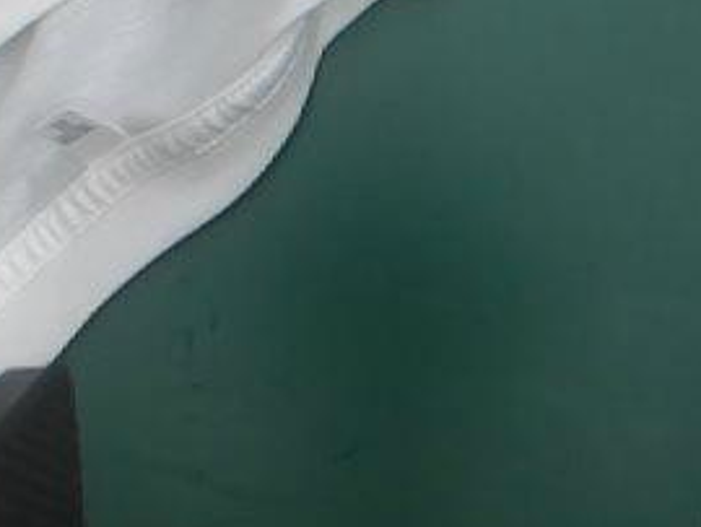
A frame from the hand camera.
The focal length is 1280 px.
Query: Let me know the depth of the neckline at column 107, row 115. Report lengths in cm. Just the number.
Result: 30.0
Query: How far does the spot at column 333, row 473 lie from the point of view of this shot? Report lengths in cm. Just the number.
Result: 31.4
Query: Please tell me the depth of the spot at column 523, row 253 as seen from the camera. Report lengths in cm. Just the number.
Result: 31.0
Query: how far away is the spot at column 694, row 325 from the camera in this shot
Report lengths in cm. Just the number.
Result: 31.1
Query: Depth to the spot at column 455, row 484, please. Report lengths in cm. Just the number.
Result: 31.4
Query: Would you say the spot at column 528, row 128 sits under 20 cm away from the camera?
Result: nope
